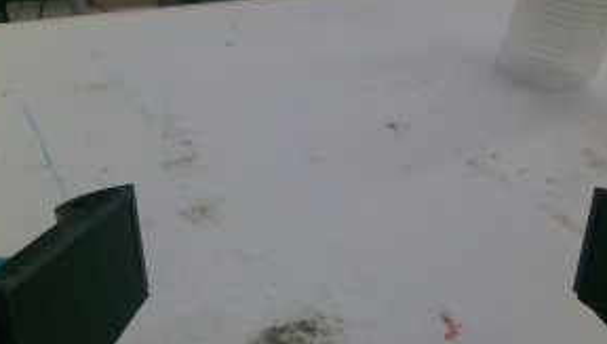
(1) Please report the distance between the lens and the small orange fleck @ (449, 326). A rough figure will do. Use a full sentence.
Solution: From the viewpoint of this photo, the small orange fleck @ (449, 326) is 15 cm away.
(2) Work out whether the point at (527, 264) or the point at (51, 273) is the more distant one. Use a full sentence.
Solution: Of the two, the point at (527, 264) and the point at (51, 273), the farther is the point at (527, 264).
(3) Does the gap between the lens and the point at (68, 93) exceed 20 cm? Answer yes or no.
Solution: Yes.
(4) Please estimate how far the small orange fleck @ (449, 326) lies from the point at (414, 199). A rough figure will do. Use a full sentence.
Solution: The distance separating the small orange fleck @ (449, 326) and the point at (414, 199) is roughly 7 cm.
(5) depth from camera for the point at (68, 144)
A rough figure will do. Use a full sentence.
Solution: Judging by eye, the point at (68, 144) is 23 cm from the camera.
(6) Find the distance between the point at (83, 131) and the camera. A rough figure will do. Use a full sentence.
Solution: In this image, the depth of the point at (83, 131) is roughly 24 cm.
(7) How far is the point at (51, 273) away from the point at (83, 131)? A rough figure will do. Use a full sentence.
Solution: The vector from the point at (51, 273) to the point at (83, 131) has a length of 19 cm.
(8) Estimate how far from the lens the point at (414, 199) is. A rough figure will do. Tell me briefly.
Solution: The camera depth at the point at (414, 199) is 21 cm.
